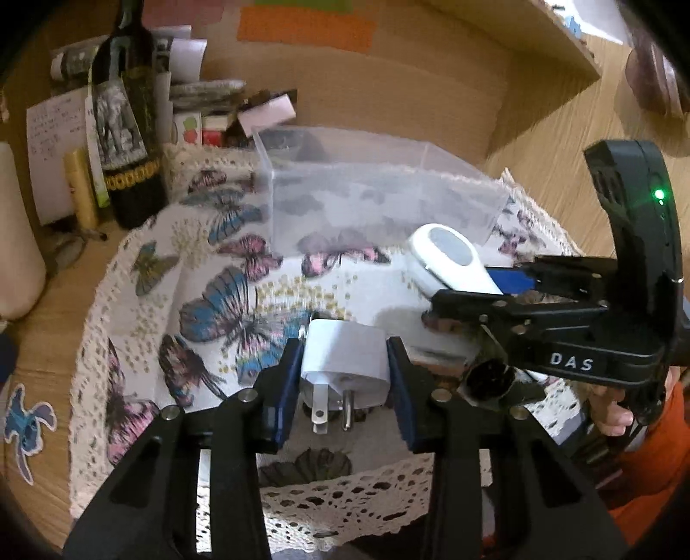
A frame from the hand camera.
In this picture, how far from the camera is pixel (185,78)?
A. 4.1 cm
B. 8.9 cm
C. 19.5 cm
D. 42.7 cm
C
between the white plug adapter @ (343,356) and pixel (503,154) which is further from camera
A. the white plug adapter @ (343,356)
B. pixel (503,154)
B
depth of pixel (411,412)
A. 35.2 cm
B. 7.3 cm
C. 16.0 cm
B
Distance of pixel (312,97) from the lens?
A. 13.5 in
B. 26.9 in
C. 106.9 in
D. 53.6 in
A
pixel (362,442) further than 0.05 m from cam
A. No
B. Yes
B
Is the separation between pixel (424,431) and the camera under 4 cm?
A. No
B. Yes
A
